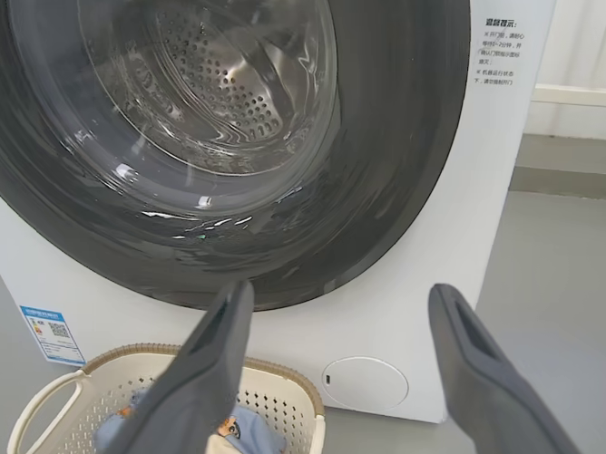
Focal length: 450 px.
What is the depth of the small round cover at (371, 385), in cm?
53.1
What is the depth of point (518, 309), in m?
0.770
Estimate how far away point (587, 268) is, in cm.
87.0
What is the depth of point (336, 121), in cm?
35.8
